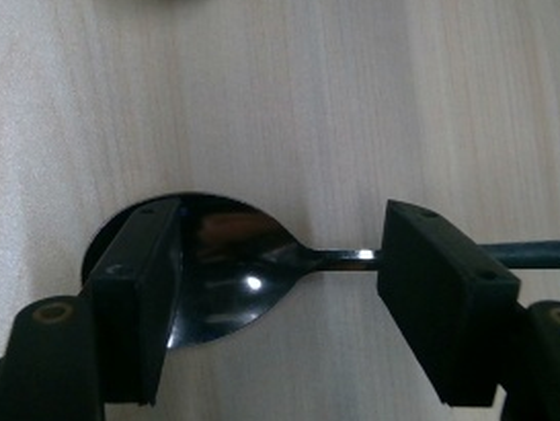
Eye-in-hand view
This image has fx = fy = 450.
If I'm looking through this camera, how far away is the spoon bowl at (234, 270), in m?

Approximately 0.109 meters.

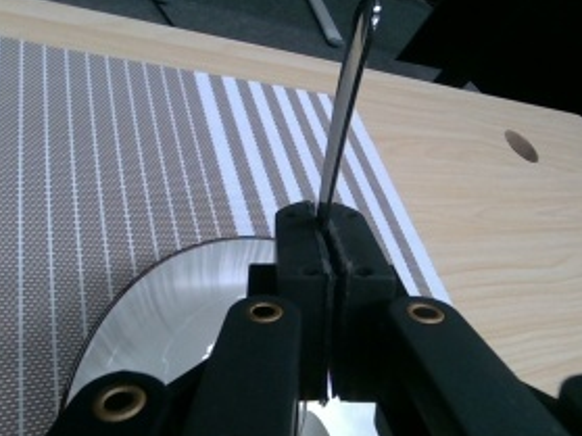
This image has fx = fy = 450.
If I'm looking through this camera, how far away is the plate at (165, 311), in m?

Approximately 0.207 meters.

